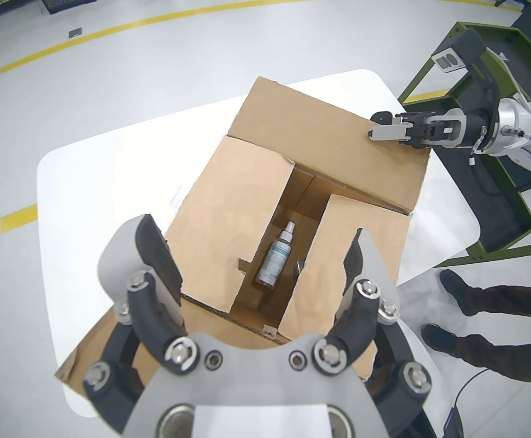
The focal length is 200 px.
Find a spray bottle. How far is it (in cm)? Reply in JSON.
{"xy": [275, 257], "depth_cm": 37.2}
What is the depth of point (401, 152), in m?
0.304
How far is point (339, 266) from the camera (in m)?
0.276
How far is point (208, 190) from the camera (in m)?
0.276
